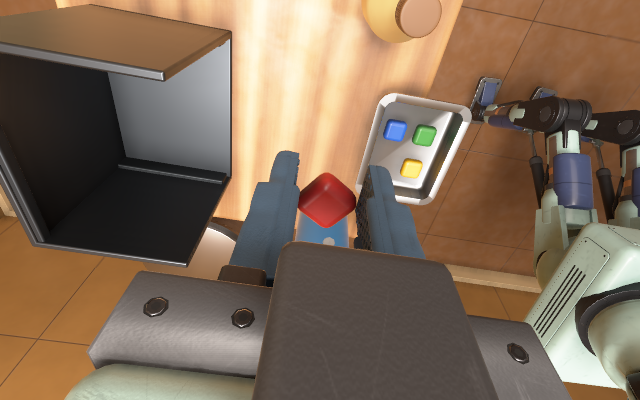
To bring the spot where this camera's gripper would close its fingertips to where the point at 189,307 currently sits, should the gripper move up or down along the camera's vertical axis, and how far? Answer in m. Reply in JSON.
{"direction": "down", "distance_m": 0.031}

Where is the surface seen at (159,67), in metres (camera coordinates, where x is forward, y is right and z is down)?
(0.196, -0.100, -0.082)

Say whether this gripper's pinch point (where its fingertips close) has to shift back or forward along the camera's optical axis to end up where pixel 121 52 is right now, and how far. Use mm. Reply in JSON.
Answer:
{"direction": "forward", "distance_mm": 49}

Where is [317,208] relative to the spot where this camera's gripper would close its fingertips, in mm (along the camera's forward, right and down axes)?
(-6, -6, 13)

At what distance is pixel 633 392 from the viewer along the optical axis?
39.9 centimetres

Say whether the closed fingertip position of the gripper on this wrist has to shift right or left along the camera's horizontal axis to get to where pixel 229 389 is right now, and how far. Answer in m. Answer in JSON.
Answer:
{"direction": "left", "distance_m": 0.020}

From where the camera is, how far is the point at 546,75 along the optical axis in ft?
3.50

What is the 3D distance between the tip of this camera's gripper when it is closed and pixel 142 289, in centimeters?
10.4

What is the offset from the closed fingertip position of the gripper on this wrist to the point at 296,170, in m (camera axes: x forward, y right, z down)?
(-0.021, -0.015, -0.004)

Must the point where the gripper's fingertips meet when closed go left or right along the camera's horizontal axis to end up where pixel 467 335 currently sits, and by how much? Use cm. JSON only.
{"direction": "right", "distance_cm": 1.7}

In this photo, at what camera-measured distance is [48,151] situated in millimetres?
281

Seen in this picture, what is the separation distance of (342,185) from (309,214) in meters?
0.02

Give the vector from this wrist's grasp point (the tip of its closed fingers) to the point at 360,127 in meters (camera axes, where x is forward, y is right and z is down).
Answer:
(0.219, 0.044, -0.077)

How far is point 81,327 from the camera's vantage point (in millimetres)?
1093

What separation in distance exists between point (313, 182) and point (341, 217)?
0.073 ft

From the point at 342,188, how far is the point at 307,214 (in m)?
0.02

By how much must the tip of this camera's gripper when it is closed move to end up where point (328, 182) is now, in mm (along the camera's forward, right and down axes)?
(-13, -1, 1)

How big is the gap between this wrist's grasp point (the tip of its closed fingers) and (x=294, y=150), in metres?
0.25

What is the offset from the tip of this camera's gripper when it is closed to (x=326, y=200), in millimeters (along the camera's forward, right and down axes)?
(-9, -2, 9)

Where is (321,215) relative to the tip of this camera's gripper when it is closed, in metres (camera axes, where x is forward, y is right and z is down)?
(-0.004, -0.004, 0.016)
